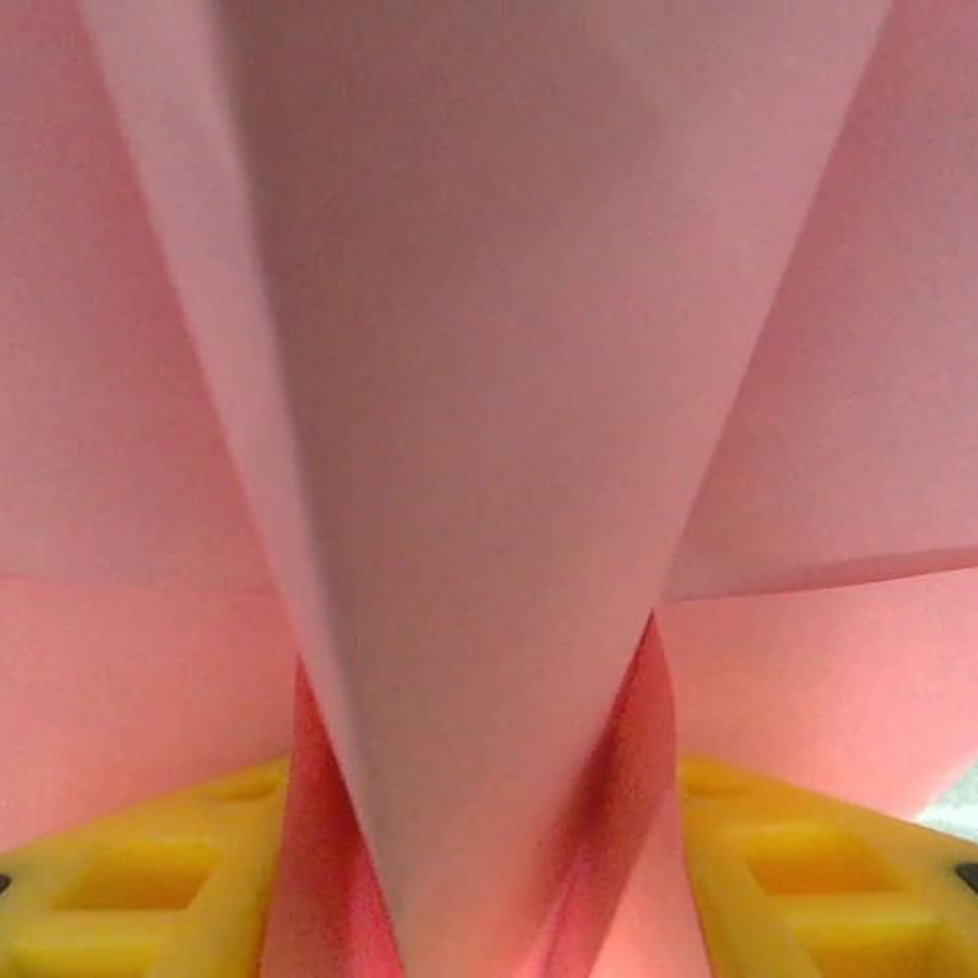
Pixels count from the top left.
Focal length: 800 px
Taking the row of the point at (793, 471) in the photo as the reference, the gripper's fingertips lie below it.
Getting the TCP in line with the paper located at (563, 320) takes 1 cm to the right and 6 cm up.
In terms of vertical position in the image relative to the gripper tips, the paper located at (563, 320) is further up.
